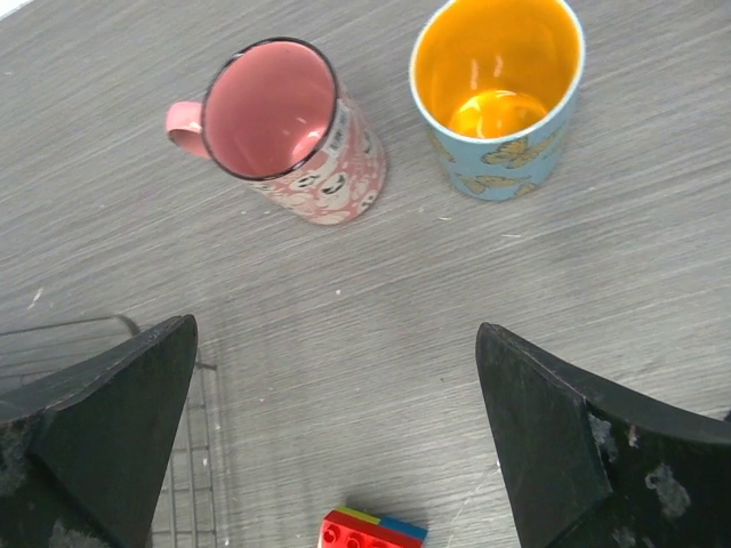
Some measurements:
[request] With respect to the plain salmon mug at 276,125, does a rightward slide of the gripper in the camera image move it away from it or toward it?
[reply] away from it
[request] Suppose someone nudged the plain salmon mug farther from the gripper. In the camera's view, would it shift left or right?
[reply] left
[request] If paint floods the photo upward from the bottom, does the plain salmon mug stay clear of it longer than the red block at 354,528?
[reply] yes
